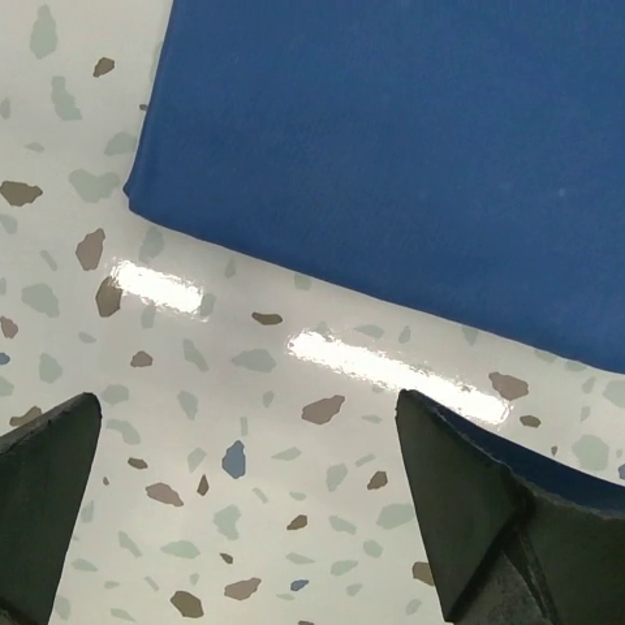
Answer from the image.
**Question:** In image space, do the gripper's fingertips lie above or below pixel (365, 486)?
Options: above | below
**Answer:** above

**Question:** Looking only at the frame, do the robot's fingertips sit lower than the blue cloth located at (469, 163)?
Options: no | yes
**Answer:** yes

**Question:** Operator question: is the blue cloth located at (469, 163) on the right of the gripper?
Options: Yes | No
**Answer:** Yes

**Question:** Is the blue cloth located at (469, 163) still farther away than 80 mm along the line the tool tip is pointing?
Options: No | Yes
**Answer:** Yes

